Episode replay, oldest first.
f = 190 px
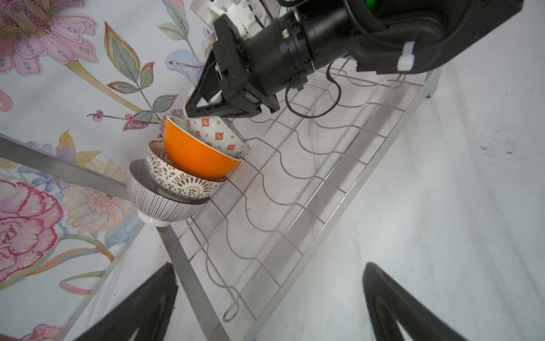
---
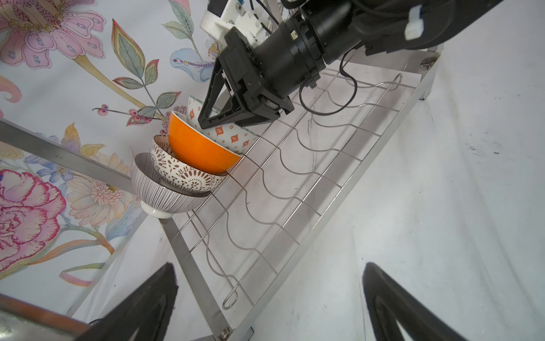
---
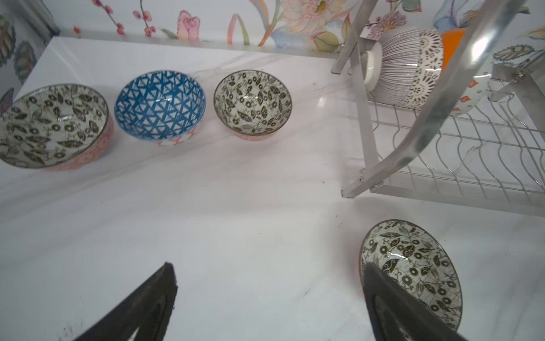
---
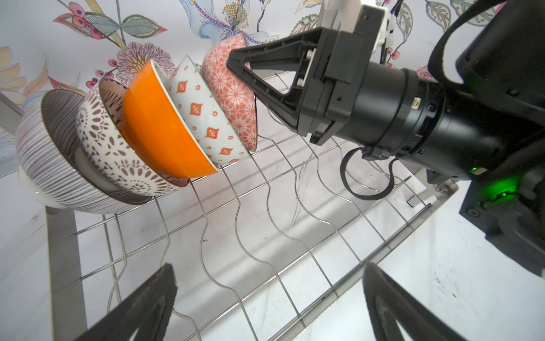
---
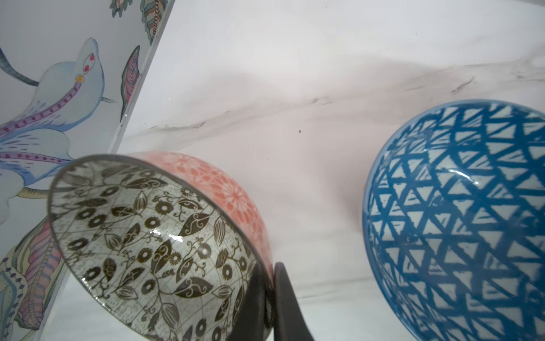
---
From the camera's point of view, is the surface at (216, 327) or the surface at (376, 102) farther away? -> the surface at (376, 102)
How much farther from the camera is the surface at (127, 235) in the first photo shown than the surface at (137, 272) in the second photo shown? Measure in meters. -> 0.079 m
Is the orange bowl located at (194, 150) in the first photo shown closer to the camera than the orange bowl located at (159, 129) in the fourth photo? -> no
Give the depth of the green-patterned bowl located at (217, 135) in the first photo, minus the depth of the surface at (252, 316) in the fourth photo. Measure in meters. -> 0.045 m
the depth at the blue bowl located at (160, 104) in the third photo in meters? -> roughly 0.308 m
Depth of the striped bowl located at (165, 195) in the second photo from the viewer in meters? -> roughly 0.237 m
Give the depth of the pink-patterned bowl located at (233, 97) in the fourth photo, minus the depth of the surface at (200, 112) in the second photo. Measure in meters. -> -0.063 m
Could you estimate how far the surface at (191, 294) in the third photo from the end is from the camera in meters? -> roughly 0.229 m
